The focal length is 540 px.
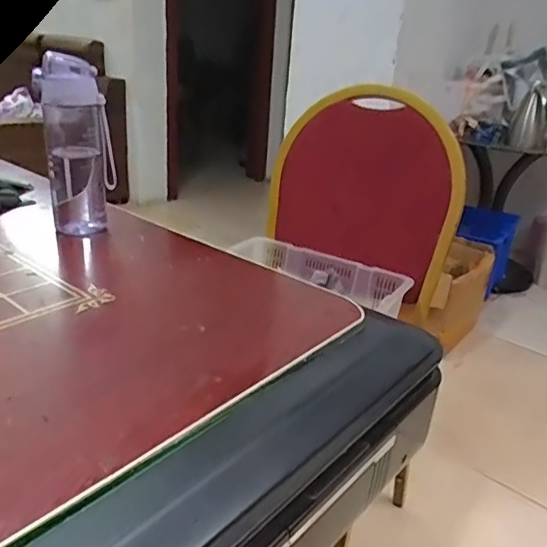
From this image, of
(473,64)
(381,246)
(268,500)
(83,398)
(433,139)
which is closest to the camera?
(268,500)

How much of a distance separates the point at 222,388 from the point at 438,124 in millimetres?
830

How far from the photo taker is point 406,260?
1514 millimetres

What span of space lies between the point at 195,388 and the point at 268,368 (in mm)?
73

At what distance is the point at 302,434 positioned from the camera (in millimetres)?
416

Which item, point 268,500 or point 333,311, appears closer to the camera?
point 268,500

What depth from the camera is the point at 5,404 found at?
397 mm

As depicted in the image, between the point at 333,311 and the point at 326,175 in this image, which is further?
the point at 326,175

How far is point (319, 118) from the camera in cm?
126.7

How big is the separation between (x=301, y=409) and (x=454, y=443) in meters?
1.256

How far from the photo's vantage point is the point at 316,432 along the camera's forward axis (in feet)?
1.388

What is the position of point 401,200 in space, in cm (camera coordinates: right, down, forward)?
(30.4, -17.3, 128.4)

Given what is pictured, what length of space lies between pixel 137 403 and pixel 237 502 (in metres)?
0.109

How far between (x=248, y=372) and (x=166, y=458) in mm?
119

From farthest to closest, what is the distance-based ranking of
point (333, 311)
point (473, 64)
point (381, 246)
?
point (473, 64)
point (381, 246)
point (333, 311)

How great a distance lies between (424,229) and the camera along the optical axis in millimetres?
1347

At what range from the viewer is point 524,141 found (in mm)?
2205

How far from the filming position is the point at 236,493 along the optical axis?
0.354 meters

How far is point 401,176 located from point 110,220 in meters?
0.685

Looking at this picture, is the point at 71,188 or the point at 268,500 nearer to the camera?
the point at 268,500

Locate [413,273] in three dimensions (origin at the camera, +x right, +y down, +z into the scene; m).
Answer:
(0.404, -0.001, 1.559)

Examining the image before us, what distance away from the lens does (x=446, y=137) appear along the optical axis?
3.487 ft

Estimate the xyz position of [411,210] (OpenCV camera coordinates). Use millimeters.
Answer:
(331, -152, 1302)
